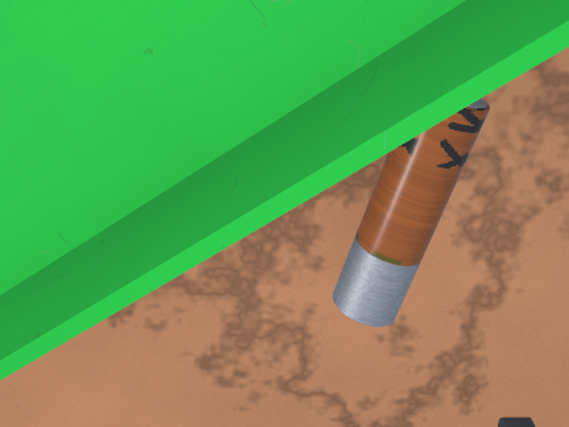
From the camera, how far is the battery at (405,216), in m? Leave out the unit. 0.129
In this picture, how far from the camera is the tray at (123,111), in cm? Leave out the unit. 12.8
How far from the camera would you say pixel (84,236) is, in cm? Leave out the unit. 14.1
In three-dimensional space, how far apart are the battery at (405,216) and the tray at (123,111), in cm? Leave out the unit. 5.8
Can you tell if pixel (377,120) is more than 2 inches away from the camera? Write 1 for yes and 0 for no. 1
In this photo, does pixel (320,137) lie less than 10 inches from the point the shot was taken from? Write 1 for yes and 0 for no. 1
